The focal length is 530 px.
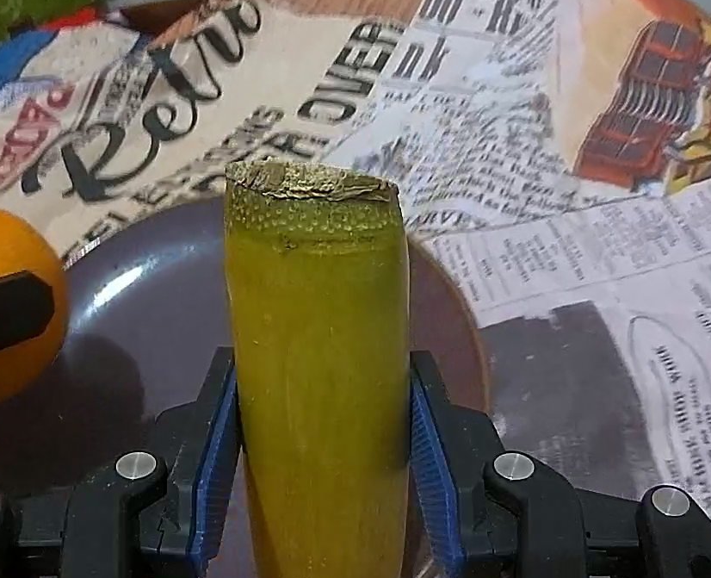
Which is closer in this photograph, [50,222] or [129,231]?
[129,231]

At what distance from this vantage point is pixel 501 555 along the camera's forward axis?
0.216 feet

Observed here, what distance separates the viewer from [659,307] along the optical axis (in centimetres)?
19.6

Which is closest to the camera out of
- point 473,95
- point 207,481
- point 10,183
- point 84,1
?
point 207,481

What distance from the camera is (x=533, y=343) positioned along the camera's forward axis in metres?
0.192

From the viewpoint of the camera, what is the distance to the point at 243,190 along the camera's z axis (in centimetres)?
9.1

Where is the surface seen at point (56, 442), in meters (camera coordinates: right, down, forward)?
(-0.116, 0.063, 0.180)

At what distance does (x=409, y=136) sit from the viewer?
314mm

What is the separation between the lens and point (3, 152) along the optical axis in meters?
0.328

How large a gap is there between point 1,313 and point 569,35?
0.408m

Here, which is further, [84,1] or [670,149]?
[84,1]

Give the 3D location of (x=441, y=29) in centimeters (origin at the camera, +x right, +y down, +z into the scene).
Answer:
(7.1, -20.5, 38.7)

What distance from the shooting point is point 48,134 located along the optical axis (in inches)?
13.30

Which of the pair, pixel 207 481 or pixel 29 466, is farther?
pixel 29 466

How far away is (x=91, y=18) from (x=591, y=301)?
40.48 inches

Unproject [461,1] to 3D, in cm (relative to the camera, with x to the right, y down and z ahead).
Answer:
(9.4, -24.1, 40.0)

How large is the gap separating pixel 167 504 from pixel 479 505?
4.6cm

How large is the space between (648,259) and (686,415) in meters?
0.077

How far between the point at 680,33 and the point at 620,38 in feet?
0.235

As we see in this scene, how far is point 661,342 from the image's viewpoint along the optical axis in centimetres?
18.5

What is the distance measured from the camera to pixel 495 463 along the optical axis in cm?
7.9

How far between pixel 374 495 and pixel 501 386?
0.311ft

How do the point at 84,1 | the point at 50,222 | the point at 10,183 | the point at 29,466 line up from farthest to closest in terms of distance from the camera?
the point at 84,1 → the point at 10,183 → the point at 50,222 → the point at 29,466
